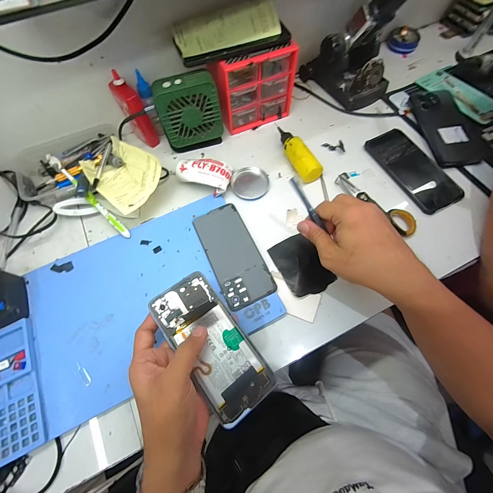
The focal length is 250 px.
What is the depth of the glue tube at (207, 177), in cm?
41.6
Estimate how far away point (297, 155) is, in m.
0.415
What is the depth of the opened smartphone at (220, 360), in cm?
28.9
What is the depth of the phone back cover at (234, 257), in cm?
37.2
